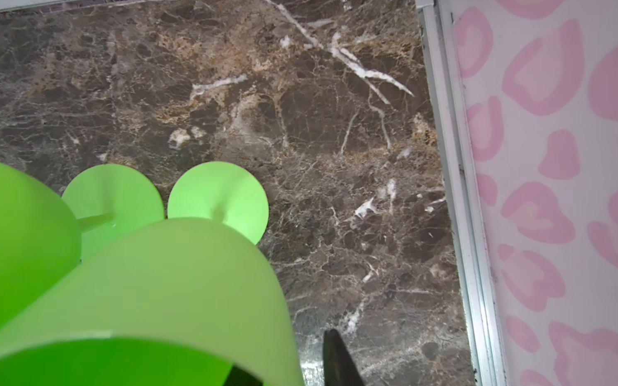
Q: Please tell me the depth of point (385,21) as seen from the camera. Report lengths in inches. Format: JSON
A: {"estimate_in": 9.1}
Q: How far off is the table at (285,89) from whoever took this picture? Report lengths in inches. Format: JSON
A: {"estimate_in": 8.7}
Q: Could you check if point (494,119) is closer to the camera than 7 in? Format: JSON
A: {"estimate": false}
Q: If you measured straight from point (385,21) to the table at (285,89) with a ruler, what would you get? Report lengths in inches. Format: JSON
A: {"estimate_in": 3.9}
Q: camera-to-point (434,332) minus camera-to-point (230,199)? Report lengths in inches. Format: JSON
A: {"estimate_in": 1.8}
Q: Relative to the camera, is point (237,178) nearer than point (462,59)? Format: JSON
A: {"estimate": true}
